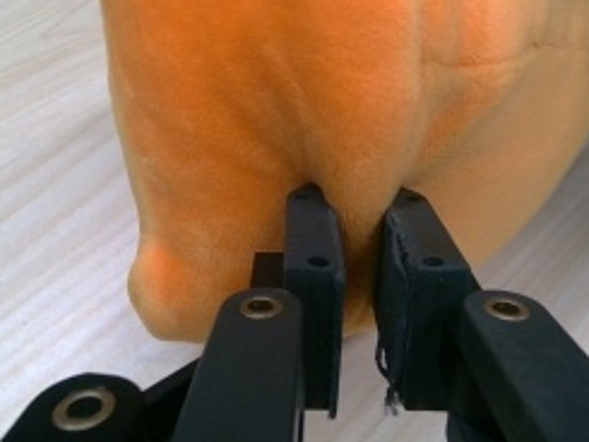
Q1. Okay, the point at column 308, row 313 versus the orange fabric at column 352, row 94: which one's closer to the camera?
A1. point at column 308, row 313

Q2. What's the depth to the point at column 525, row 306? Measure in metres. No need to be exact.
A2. 0.07

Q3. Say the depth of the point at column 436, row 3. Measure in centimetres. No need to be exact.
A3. 10

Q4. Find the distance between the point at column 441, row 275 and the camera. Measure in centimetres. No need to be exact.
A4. 8

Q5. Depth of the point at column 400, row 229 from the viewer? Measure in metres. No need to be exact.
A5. 0.09

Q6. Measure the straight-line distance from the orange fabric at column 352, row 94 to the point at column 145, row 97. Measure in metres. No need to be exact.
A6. 0.04

